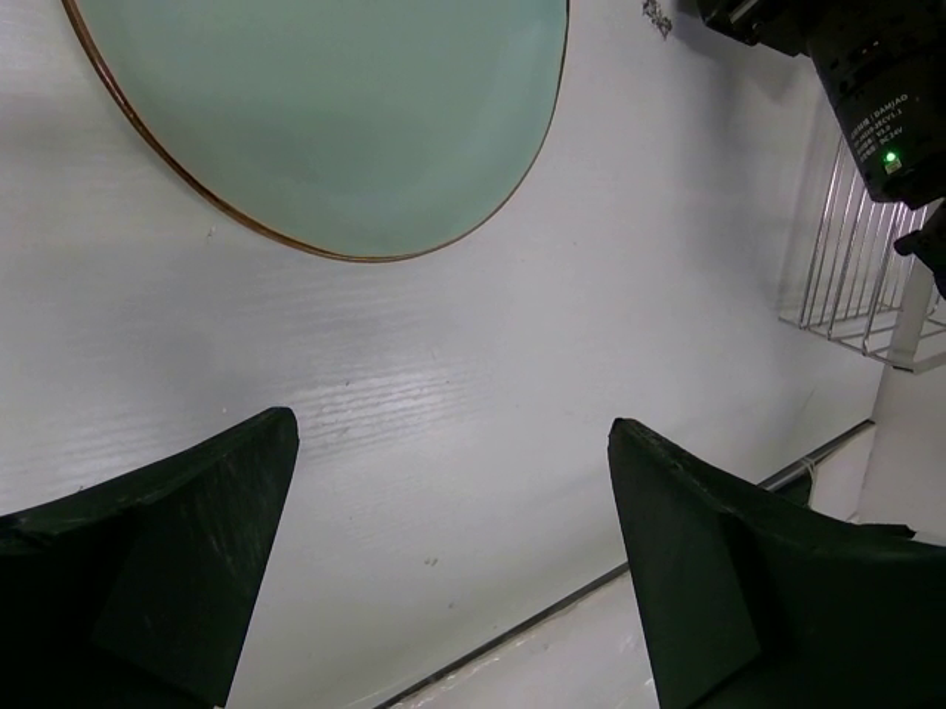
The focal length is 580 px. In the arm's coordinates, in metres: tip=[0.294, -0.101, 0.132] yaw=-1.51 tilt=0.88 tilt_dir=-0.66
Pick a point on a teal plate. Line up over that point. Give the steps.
Teal plate: at (356, 129)
Spot straight below the gripper: (279, 338)
Offset right in the picture ≈ 0.036 m
Offset up in the picture ≈ 0.083 m
Picture right, in the arm's axes = (cos(yaw), sin(yaw)) = (cos(-1.51), sin(-1.51)) = (0.061, -0.998)
Picture up, in the arm's axes = (-sin(yaw), cos(yaw)) = (0.998, 0.061)
Move = offset right * picture right + offset up * picture up = 0.036 * (0.061, -0.998) + 0.083 * (0.998, 0.061) = (0.085, -0.031) m
Target = tip + move = (0.294, -0.101) + (0.085, -0.031) = (0.379, -0.132) m
Length of the move = sqrt(0.085^2 + (-0.031)^2) = 0.090 m
Lined up to begin with (within 0.02 m)? 0.090 >= 0.02, so no
